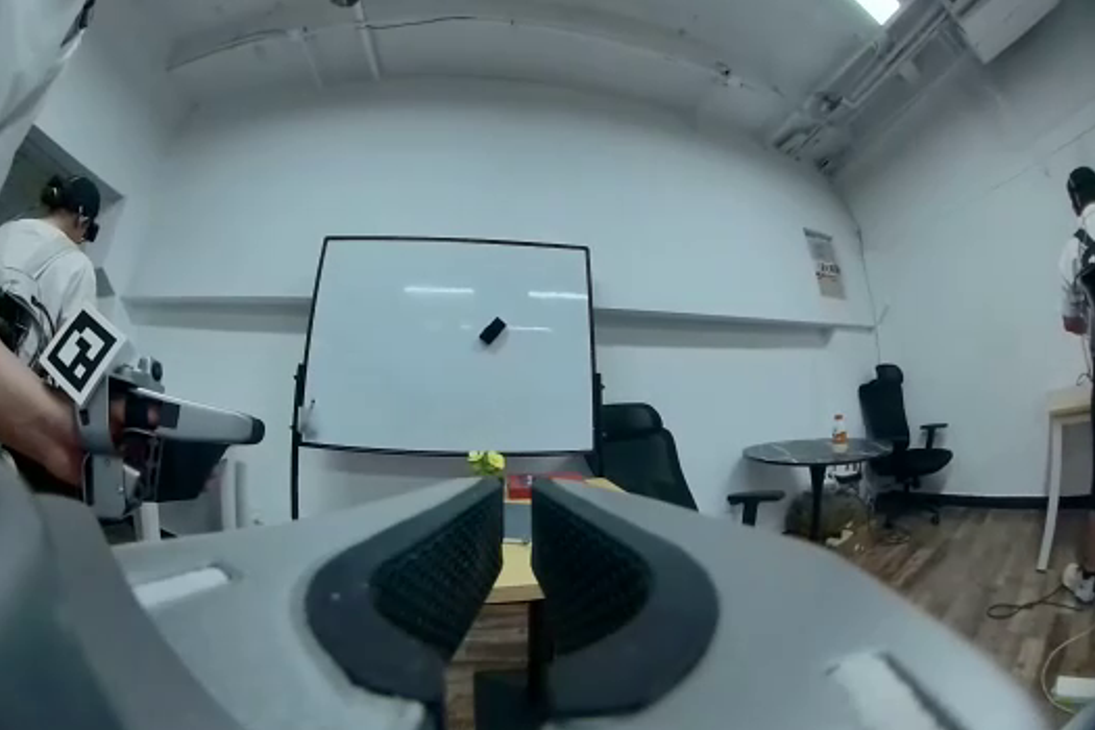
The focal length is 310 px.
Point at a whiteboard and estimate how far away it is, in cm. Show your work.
Location: (455, 345)
Endpoints: (446, 240), (446, 453)
Apparent size = 453 - 240 = 213 px
Real size: about 88.3 cm
Distance = focal length * real size / apparent size = 310 * 88.3 / 213 = 128.5 cm
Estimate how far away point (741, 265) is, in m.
1.683
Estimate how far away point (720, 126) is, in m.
2.013
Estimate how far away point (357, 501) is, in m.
1.296
